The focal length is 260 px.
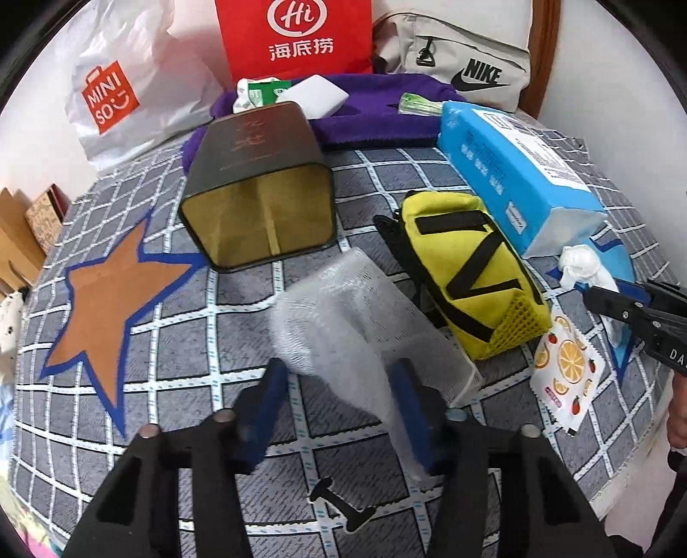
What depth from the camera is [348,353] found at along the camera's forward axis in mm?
115

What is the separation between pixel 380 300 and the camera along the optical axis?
0.125 m

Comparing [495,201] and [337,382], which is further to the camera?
[495,201]

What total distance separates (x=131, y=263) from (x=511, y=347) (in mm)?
265

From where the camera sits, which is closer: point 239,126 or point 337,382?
point 337,382

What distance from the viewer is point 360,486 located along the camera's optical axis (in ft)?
0.311

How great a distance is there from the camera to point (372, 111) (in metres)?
0.275

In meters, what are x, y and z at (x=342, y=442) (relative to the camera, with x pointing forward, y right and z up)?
(0.105, 0.001, -0.064)

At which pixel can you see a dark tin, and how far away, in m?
[257, 193], 0.115 m

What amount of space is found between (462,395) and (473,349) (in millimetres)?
23

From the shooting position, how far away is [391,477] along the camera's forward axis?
0.097m

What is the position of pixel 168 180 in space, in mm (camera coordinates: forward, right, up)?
(220, -184, 127)

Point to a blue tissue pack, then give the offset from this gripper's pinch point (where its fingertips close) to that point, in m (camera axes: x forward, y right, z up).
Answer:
(515, 171), offset (0.003, 0.119, 0.120)

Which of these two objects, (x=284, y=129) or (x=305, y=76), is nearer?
(x=284, y=129)

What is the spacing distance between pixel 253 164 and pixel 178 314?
97 millimetres

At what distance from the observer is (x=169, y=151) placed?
26.1 cm

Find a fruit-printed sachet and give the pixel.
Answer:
(566,365)

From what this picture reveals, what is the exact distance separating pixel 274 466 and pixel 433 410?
0.244ft

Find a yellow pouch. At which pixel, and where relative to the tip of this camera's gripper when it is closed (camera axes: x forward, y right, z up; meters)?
(467,274), offset (-0.004, 0.067, 0.047)

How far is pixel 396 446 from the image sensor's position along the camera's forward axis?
0.341 feet

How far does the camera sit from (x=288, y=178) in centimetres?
11.3
